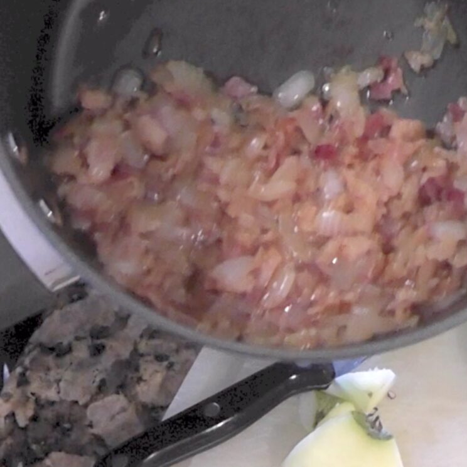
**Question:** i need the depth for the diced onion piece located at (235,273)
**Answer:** 0.43 m

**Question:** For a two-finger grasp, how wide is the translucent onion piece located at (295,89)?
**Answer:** 0.01 m

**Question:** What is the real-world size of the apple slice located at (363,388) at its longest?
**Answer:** 0.03 m

